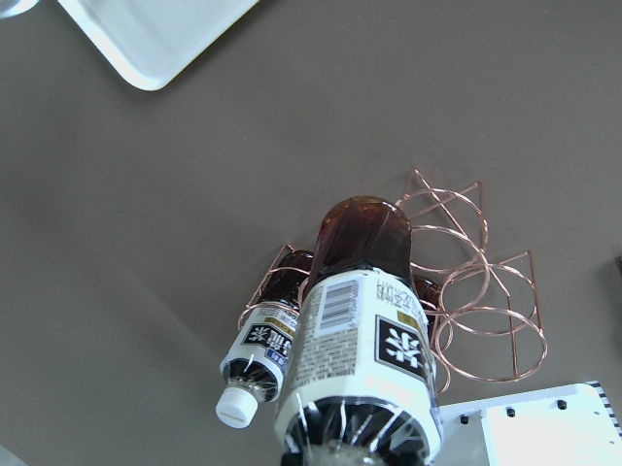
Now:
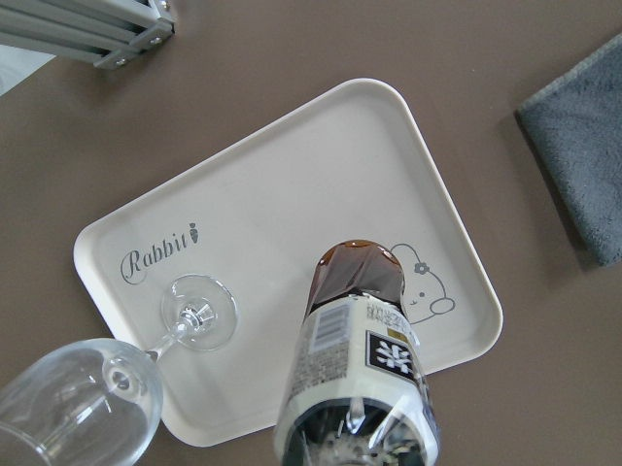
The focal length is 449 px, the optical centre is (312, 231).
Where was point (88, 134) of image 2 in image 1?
out of view
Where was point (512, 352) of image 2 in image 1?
out of view
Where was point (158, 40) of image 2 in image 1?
out of view
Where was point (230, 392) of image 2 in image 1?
[169, 27]
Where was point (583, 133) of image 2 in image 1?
out of view
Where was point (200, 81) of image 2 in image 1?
out of view
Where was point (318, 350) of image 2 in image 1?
moved
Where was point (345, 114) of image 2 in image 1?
out of view
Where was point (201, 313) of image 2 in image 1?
out of view
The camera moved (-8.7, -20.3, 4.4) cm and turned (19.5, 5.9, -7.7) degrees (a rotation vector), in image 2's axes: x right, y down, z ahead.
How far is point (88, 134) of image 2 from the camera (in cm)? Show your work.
Same point in image 1: out of view, so can't triangulate
Depth ≈ 37.1 cm
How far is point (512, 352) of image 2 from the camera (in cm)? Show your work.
Same point in image 1: out of view, so can't triangulate
Depth ≈ 33.7 cm
